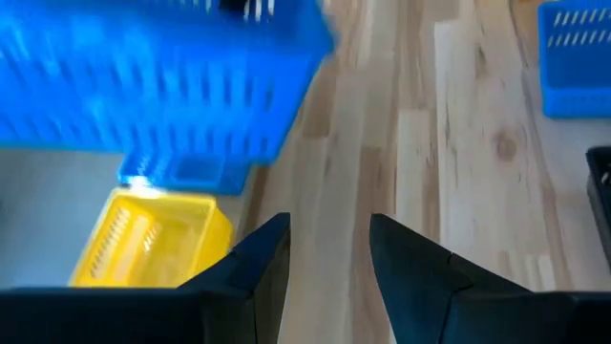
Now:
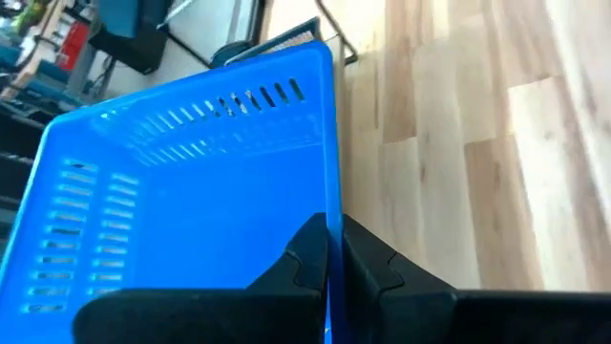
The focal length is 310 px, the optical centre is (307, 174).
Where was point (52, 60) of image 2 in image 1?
out of view
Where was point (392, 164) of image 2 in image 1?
[305, 156]
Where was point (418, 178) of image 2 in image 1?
[322, 170]
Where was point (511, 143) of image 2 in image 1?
[393, 153]
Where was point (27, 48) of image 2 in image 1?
out of view
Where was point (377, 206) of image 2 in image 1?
[286, 189]
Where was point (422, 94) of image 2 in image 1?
[339, 103]
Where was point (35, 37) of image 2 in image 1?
out of view
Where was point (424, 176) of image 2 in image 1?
[327, 169]
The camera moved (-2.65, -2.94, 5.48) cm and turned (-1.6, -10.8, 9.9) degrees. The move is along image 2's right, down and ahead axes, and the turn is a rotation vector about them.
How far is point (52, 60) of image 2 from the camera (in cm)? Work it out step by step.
In image 1: out of view, so can't triangulate
Estimated depth ≈ 251.5 cm
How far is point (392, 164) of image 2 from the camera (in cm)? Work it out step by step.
In image 1: (305, 156)
Lens distortion: small
Corrected for the turn = (305, 156) rotated by (1.6, 10.8, -9.9) degrees = (360, 142)
Parallax in x = 360 − 392 = -32 px
Pixels from centre = 360 − 307 = 53 px
Depth = (focal length × move right − pixels from centre × move ahead) ÷ parallax = (310 × (-2.65) − 53 × 5.48) ÷ (-32) = (-821.5 − 290.44) ÷ (-32) = -1111.94 ÷ (-32) = 34.7 cm
